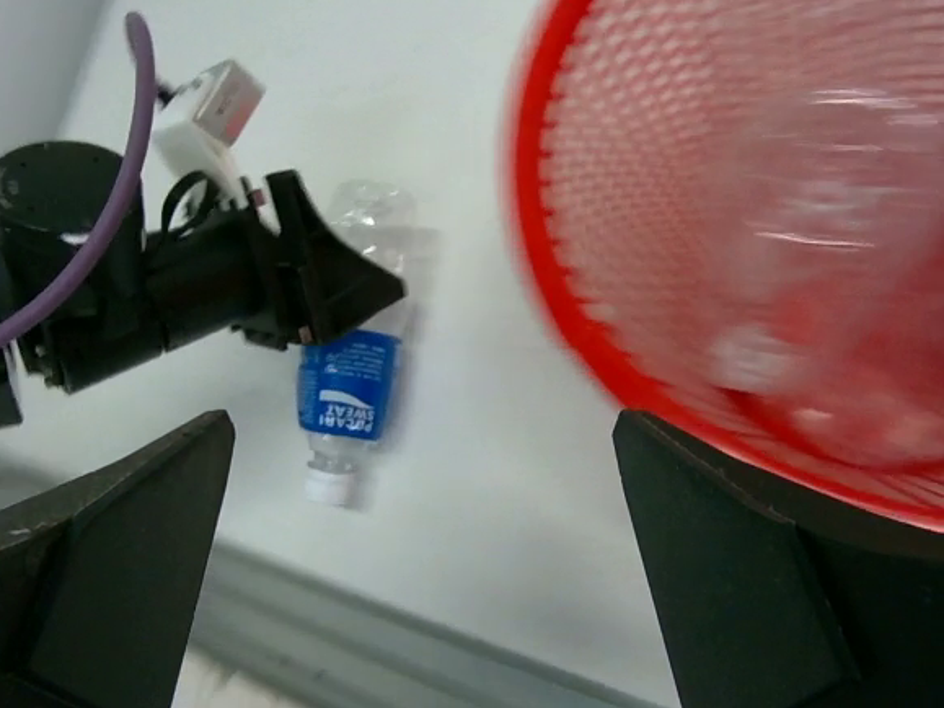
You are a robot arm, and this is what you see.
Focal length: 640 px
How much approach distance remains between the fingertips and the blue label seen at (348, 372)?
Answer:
0.175 meters along the approach axis.
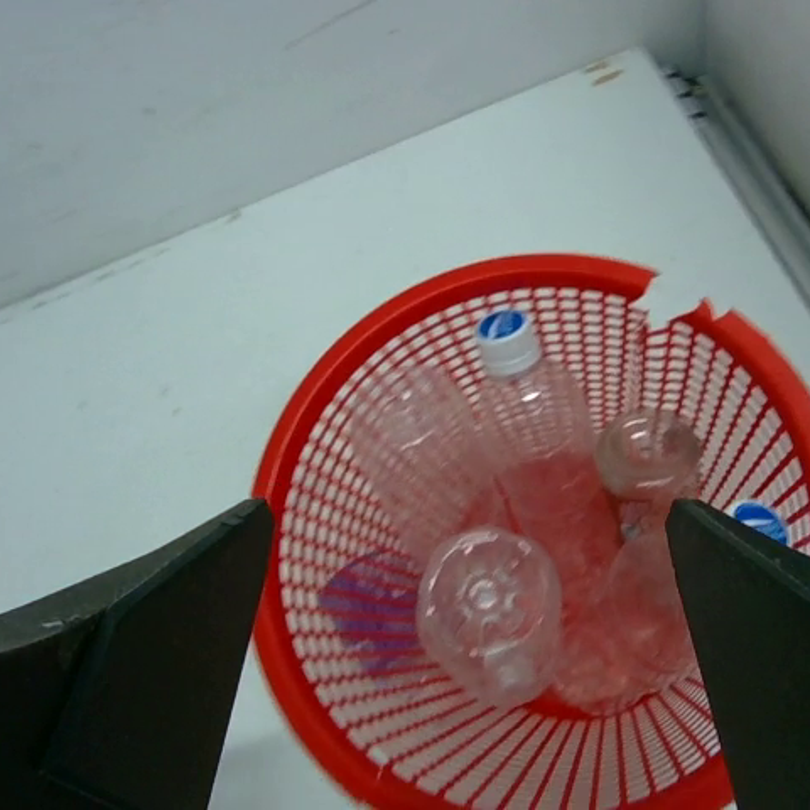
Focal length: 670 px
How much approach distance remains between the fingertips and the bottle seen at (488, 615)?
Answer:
0.039 meters along the approach axis.
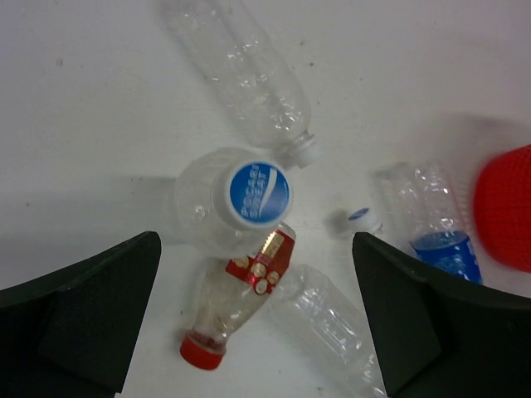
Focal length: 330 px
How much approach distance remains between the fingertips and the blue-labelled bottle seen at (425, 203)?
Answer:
0.179 meters along the approach axis.
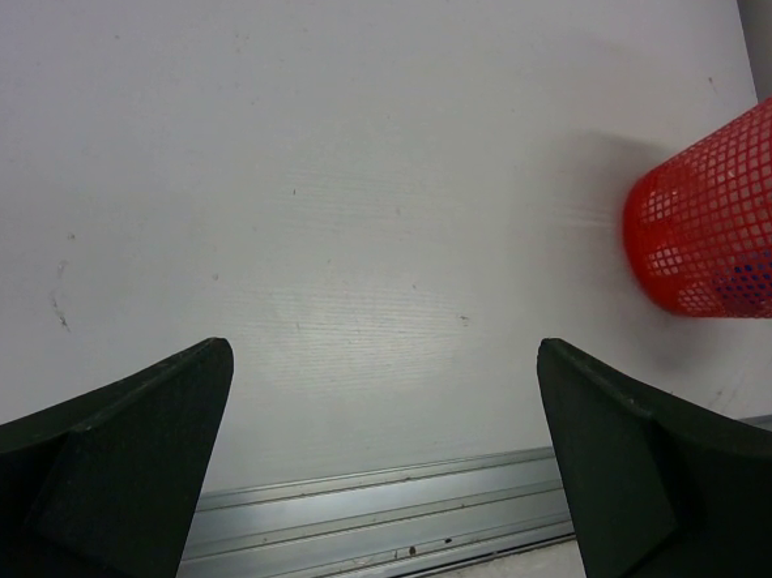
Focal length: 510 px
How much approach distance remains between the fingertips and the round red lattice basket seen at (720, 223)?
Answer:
0.235 meters along the approach axis.
